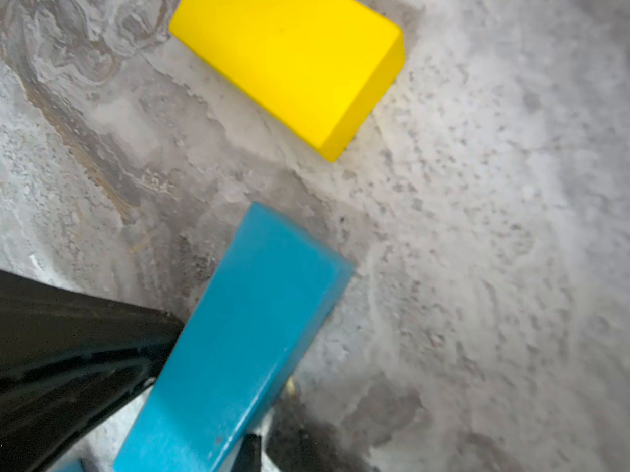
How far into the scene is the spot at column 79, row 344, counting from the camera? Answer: 7.1cm
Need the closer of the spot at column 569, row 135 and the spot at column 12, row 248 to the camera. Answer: The spot at column 569, row 135
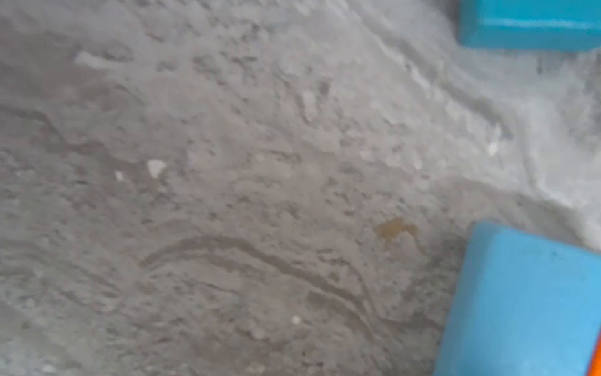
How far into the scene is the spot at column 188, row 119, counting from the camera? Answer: 9.8cm
